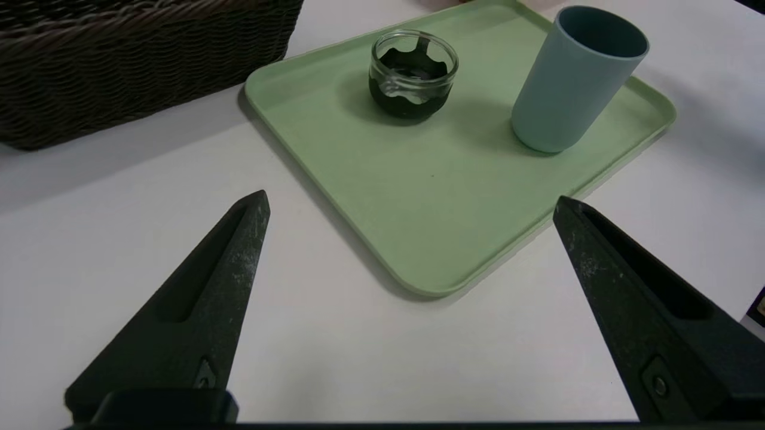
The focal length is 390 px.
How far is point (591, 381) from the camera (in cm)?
24.2
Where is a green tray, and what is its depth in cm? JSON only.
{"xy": [439, 187], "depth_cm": 31.5}
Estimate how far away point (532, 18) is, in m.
0.486
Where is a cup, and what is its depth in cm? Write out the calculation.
Position in the image: (586, 84)
Opposite edges: (534, 62), (610, 99)
Apparent size = sqrt((610 - 534)^2 + (99 - 62)^2) = 85 px
Physical size: about 6.4 cm
Distance = focal length * physical size / apparent size = 390 * 6.4 / 85 = 29.4 cm
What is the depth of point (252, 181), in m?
0.300
